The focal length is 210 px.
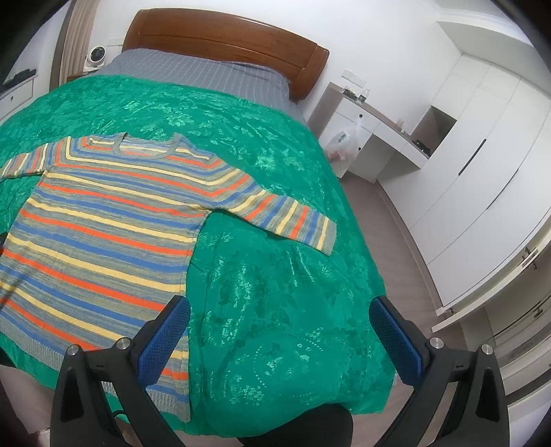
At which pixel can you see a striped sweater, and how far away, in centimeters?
(103,220), 24.1 centimeters

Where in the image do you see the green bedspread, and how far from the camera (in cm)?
[276,292], 30.8 cm

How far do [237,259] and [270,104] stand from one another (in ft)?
3.452

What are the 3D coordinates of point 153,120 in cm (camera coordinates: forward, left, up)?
(47.6, 36.8, 33.9)

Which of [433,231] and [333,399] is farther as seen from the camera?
[433,231]

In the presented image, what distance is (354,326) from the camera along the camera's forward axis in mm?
308

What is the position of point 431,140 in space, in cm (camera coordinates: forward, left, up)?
(182.9, -180.2, 112.0)

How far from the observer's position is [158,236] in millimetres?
274

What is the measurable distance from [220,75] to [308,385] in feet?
5.103

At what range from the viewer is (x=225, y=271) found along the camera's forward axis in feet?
0.962

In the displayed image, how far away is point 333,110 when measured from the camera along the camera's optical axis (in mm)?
1392

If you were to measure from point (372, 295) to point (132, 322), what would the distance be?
1.307 feet

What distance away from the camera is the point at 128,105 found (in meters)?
0.487

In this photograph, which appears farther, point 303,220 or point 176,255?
point 303,220

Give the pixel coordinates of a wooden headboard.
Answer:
[224,45]

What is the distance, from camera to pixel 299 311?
11.84 inches

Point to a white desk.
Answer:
[379, 138]

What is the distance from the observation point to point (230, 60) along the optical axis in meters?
1.189

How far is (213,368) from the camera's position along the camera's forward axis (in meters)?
0.202

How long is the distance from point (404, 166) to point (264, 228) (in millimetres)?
2225

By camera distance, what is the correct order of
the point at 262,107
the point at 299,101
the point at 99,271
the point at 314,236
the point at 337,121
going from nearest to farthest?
the point at 99,271, the point at 314,236, the point at 262,107, the point at 337,121, the point at 299,101
